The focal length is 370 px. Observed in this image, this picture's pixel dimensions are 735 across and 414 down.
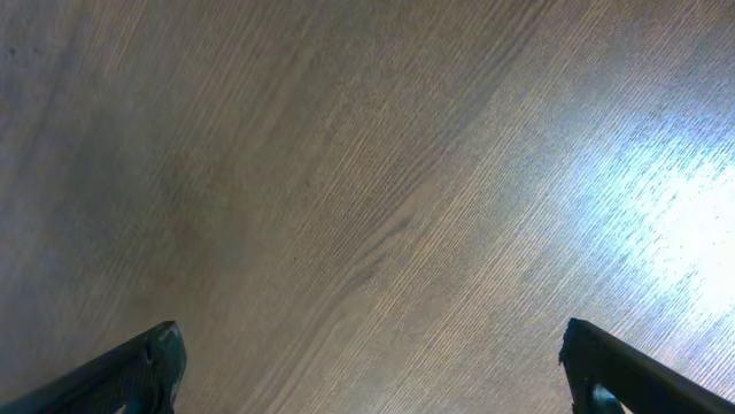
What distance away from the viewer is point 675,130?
0.27 m

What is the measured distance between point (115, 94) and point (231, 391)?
0.28 meters

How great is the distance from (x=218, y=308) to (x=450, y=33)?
0.968 feet

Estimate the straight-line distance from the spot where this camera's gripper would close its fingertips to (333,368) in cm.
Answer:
25.0

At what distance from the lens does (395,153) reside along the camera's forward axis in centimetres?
29.1

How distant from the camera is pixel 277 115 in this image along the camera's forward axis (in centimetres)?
29.9

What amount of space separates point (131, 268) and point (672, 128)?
450 mm

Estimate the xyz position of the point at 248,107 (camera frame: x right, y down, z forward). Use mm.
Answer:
(-94, -79, 301)

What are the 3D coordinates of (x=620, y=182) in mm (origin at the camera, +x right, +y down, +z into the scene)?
(190, -17, 274)

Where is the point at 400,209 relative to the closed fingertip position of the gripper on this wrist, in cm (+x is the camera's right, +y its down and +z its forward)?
(2.9, -3.1, 20.2)

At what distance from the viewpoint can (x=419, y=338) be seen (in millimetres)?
307

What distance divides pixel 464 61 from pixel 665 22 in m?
0.14

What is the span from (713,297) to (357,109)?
0.30m

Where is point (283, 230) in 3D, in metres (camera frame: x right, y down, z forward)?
(-0.067, 0.021, 0.310)

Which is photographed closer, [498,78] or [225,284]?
[498,78]

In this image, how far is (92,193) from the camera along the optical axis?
0.33m

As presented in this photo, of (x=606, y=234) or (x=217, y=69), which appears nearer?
(x=606, y=234)

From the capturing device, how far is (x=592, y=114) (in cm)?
27.0

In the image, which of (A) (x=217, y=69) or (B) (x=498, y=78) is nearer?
(B) (x=498, y=78)

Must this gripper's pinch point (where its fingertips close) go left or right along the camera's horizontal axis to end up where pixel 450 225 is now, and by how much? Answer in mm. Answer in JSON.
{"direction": "right", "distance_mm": 68}

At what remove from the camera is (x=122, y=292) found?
336mm

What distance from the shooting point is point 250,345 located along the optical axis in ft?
1.07

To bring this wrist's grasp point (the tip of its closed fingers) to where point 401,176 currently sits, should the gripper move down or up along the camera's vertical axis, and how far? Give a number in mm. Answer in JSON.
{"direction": "up", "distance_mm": 58}

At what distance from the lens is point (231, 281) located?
322mm

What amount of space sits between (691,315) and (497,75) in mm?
233
